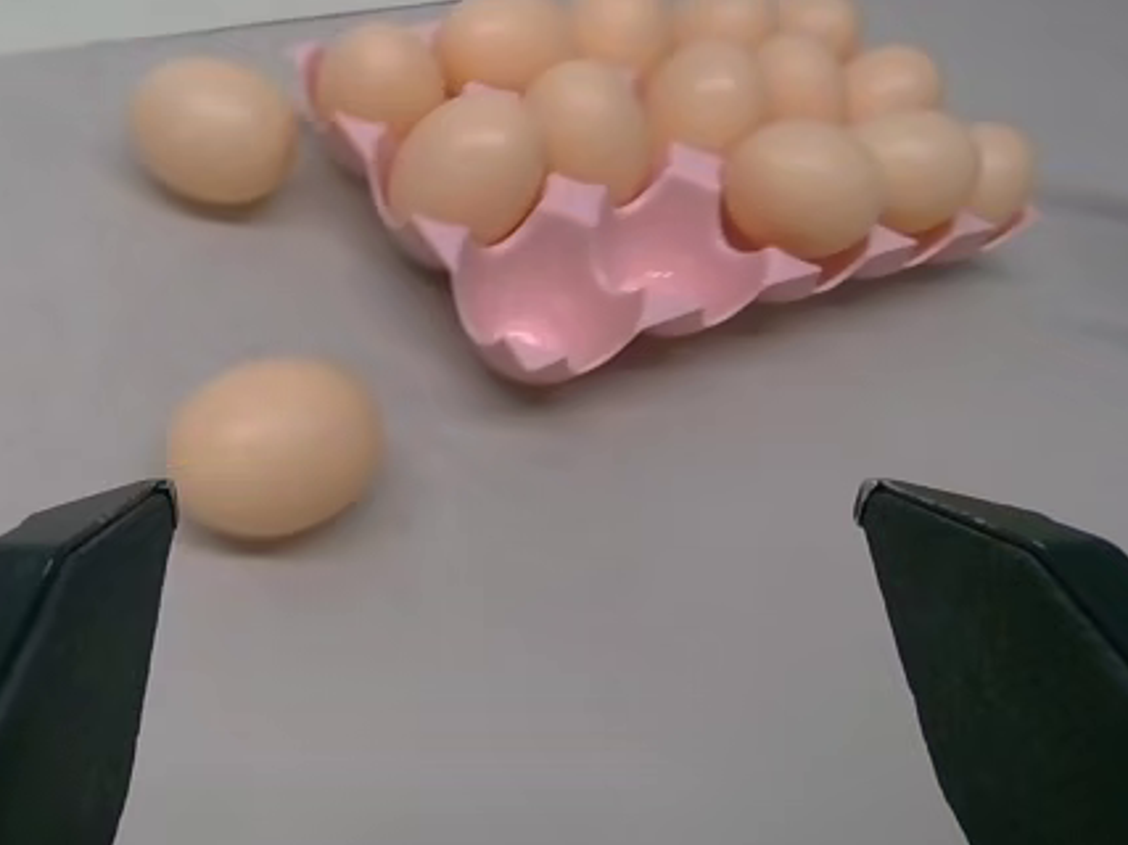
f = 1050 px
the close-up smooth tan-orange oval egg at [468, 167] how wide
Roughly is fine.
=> Approx. 4 cm.
